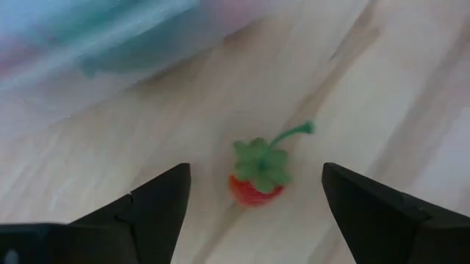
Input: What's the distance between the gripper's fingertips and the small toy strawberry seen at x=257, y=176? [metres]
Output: That's about 0.004 metres.
